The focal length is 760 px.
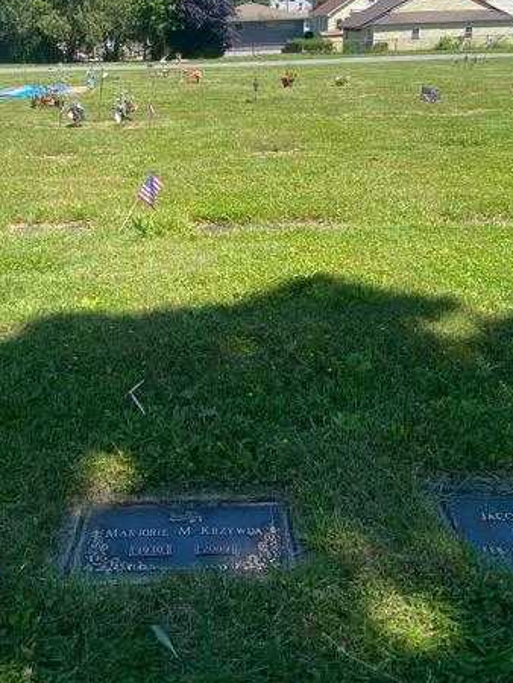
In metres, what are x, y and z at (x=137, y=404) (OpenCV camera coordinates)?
(-0.54, 0.26, 3.46)

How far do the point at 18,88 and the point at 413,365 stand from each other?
20026 mm

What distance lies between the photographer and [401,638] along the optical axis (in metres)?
2.31

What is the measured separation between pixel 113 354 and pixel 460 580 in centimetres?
208

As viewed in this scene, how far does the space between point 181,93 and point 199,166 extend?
11262 mm

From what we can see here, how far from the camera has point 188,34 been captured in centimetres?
4260

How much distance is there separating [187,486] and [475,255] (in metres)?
3.26

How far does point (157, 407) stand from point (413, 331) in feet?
5.08

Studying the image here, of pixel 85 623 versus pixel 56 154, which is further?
pixel 56 154

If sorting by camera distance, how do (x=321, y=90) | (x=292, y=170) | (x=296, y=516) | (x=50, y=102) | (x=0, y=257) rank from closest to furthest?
(x=296, y=516) → (x=0, y=257) → (x=292, y=170) → (x=50, y=102) → (x=321, y=90)

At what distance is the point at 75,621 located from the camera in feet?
7.61

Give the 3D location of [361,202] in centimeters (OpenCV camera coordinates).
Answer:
(96, -131, 701)

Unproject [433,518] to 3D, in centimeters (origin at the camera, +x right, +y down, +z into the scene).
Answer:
(59, 58, 278)

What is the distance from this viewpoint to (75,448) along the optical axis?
3143 mm

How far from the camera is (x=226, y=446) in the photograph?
3.16 metres

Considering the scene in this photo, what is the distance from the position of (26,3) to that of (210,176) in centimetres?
3682

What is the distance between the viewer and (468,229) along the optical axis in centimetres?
609

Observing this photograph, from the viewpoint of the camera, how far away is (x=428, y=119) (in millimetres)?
13191

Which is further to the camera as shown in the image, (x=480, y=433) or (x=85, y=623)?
(x=480, y=433)

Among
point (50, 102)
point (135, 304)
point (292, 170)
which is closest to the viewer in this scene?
point (135, 304)

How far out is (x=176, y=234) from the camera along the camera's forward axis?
6.11 m

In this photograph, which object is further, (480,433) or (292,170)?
(292,170)

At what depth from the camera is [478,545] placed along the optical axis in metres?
2.68
